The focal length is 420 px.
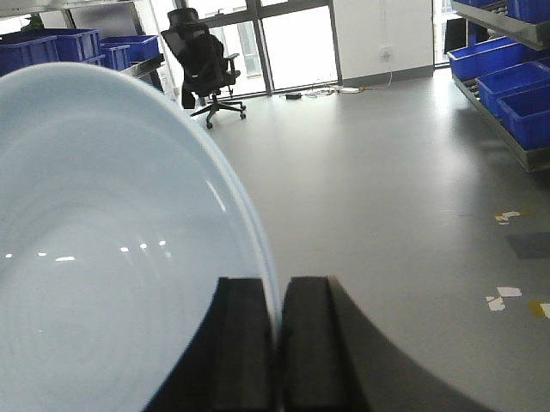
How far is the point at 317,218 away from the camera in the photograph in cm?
216.2

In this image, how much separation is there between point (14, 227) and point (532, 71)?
111.27 inches

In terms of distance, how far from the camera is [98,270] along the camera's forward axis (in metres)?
0.166

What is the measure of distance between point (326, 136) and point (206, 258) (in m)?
3.133

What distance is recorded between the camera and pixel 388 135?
3.027 m

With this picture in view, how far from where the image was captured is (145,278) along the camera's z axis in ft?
0.529

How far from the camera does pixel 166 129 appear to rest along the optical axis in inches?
5.88

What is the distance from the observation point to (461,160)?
8.006 feet

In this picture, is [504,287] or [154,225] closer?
[154,225]

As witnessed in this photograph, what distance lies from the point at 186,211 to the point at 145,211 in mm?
17

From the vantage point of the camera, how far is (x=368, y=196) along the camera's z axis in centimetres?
226.2

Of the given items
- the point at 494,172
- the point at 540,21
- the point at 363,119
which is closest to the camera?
the point at 540,21

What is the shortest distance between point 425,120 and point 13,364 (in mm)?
3266

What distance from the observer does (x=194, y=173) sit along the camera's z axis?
0.157 metres

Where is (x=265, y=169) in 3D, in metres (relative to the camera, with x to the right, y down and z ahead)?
(-0.055, -0.154, 2.901)

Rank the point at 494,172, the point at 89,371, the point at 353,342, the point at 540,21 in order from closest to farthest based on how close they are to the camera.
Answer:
the point at 353,342 < the point at 89,371 < the point at 540,21 < the point at 494,172

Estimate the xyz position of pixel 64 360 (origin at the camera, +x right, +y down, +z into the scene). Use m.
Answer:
(-0.080, 0.065, 0.164)

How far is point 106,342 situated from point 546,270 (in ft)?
5.640

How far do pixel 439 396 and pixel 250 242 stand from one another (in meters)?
0.076

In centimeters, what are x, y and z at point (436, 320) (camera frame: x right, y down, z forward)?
(53.6, 42.7, 141.4)

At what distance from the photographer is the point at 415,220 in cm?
198.0

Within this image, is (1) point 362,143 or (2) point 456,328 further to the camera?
(1) point 362,143

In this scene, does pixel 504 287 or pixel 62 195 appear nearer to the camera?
pixel 62 195
